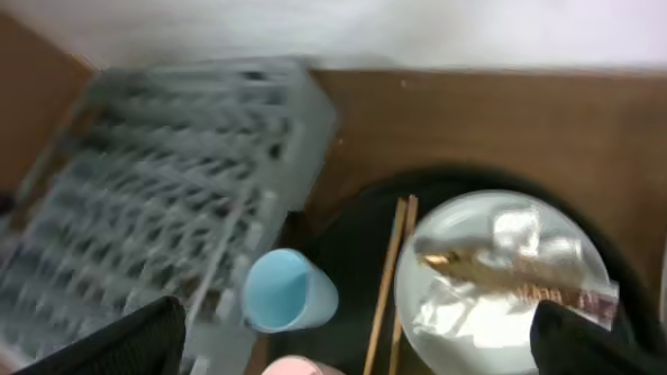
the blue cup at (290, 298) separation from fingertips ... 0.31 metres
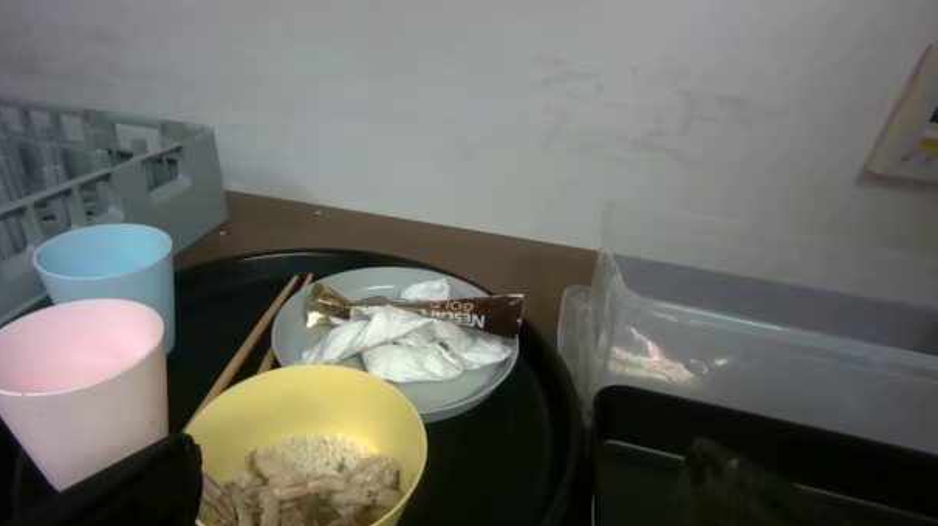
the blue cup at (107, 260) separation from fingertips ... 0.35 metres
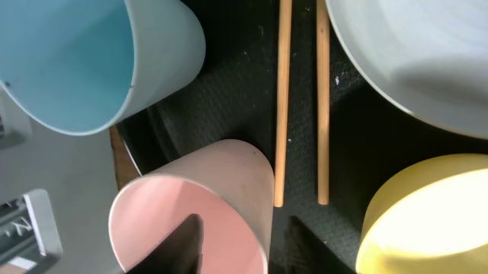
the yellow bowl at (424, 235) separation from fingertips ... 0.13 metres
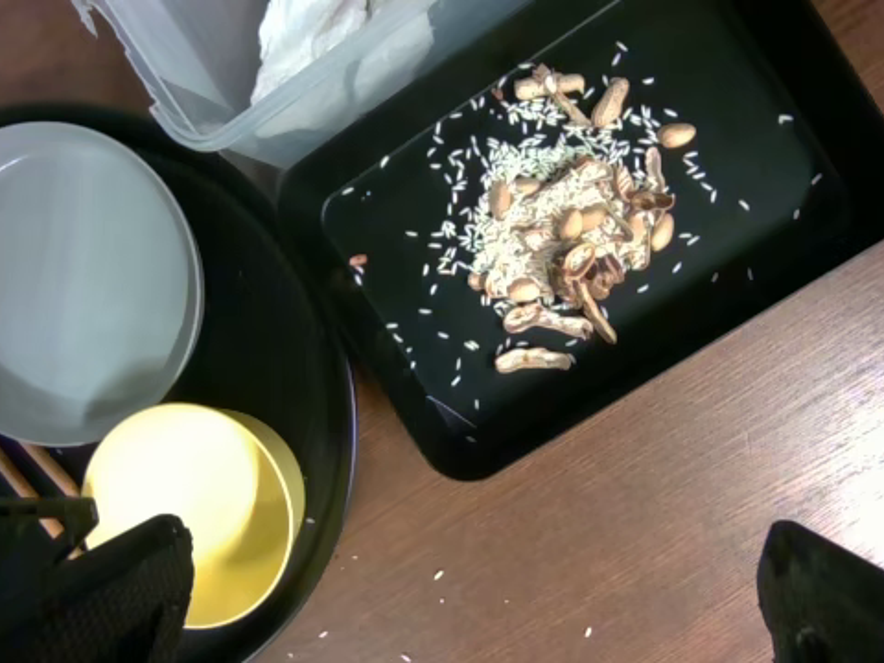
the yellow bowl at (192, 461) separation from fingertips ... 0.31 metres
